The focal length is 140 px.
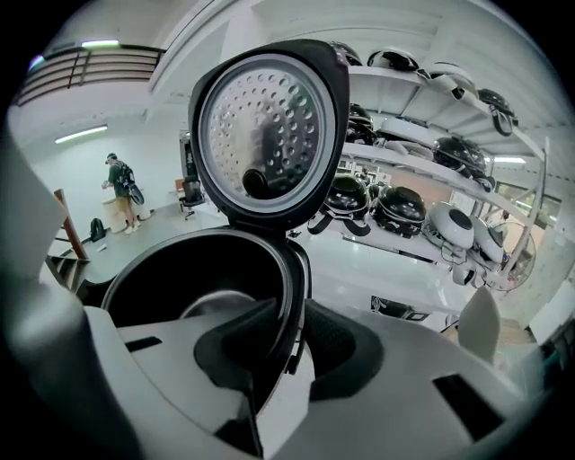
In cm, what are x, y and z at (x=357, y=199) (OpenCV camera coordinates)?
(40.4, -21.8, 77.7)

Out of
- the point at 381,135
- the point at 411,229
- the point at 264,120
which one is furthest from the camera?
the point at 411,229

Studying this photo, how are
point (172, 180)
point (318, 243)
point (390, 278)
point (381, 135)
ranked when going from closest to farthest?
point (381, 135) < point (390, 278) < point (318, 243) < point (172, 180)

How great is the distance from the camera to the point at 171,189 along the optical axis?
3124 millimetres

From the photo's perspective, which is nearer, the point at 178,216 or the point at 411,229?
the point at 411,229

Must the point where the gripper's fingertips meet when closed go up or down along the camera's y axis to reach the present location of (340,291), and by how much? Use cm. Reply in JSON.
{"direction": "down", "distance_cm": 49.4}

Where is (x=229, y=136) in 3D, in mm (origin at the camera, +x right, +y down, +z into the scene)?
(-100, -159, 181)

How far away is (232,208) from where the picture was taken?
9.39 inches

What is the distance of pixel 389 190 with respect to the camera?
0.767 meters

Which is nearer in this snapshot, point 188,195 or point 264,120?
point 264,120

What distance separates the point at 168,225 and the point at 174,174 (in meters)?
1.898

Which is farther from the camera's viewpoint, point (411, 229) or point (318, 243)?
point (318, 243)

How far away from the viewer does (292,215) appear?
0.205m

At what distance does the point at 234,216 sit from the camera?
242 millimetres

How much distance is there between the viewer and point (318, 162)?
0.516ft

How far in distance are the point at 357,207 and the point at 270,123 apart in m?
0.754

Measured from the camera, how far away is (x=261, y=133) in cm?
16.5

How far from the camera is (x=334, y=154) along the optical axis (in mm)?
140

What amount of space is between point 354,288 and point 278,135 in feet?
3.339

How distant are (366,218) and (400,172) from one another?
2.057ft

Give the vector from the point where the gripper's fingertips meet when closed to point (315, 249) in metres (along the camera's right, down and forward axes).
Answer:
(0.233, 0.086, 1.143)

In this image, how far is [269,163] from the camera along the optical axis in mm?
187

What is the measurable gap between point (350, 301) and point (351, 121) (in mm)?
1448

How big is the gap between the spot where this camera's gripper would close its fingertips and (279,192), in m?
0.154

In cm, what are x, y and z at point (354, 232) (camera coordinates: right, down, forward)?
(32.0, -1.1, 65.6)

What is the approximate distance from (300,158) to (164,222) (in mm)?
3764

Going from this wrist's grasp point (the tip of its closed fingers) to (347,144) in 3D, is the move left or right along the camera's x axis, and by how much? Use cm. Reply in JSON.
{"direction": "right", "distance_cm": 27.8}
